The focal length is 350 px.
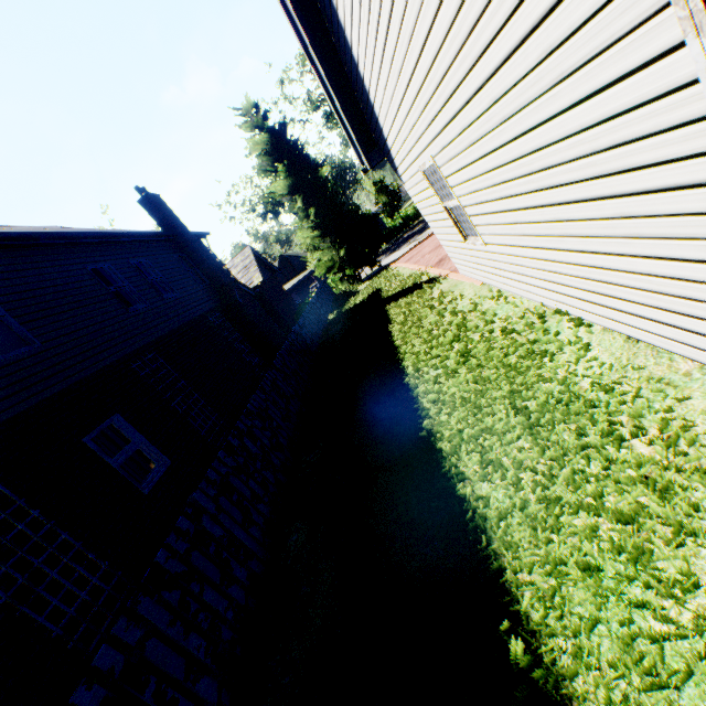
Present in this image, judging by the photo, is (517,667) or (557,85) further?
(557,85)

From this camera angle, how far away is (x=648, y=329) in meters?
3.09

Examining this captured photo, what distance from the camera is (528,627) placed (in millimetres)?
2016

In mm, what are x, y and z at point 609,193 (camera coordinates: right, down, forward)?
(1782, -1108, 2453)

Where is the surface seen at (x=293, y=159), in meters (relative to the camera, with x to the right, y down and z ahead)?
(-3.91, -12.84, 23.41)

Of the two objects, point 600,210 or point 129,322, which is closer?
point 600,210

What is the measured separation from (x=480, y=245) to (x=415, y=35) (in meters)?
3.08

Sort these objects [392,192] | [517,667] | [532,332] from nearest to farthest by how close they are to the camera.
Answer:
[517,667] → [532,332] → [392,192]

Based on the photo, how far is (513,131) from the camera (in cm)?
298

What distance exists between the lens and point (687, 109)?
1.66m

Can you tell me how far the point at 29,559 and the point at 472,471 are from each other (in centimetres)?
617

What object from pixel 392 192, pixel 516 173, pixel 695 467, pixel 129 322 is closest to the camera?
pixel 695 467

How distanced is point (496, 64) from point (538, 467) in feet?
10.3

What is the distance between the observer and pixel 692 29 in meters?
1.43

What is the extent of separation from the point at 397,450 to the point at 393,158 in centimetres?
605

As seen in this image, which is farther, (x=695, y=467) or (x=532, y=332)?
(x=532, y=332)

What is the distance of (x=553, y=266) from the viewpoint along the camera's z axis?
13.0ft

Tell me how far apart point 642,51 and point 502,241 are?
3223 mm

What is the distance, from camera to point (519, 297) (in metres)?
5.71

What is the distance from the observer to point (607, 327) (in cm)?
374

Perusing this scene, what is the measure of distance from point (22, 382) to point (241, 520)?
5170 millimetres

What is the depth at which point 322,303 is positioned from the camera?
714 inches

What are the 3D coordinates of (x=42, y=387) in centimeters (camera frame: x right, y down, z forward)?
(-579, 65, 658)
